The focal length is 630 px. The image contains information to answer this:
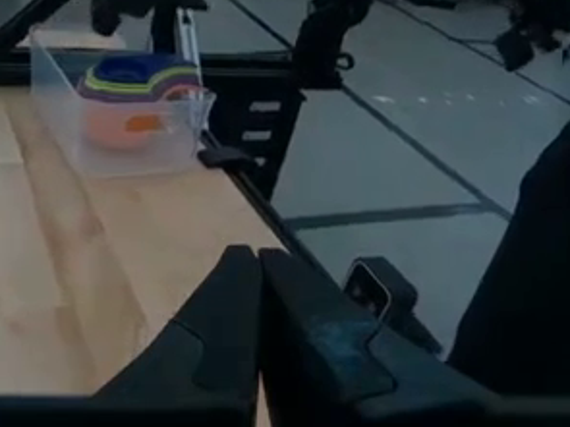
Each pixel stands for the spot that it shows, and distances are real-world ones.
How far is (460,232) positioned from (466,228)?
55mm

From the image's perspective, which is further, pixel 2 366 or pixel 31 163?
pixel 31 163

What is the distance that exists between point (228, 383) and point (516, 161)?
3.324m

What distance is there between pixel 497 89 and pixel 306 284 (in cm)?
426.5

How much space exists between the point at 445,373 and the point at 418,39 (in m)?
4.849

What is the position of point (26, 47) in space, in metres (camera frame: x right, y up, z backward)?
(-0.306, 0.196, -0.698)

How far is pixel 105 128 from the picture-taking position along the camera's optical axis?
0.549 metres

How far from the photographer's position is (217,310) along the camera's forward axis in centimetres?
7.9

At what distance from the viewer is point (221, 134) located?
0.845m

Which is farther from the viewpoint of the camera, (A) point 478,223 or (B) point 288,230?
(A) point 478,223

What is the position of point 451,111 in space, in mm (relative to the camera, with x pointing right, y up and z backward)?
(905, 571, -3562)

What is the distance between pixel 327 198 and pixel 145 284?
6.481 feet

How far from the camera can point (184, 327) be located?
74 mm

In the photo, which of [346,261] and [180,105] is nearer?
[180,105]

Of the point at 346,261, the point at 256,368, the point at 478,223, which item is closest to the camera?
the point at 256,368

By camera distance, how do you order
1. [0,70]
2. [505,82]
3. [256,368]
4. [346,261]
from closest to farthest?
[256,368] → [0,70] → [346,261] → [505,82]

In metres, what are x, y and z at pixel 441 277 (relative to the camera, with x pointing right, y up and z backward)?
(0.513, -0.210, -2.184)

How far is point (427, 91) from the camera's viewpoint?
12.177 ft

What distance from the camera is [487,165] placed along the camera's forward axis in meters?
3.070

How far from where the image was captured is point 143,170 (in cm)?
59.1

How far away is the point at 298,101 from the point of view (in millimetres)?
883

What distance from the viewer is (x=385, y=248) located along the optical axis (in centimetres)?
224.3

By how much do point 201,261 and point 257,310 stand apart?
17.14 inches
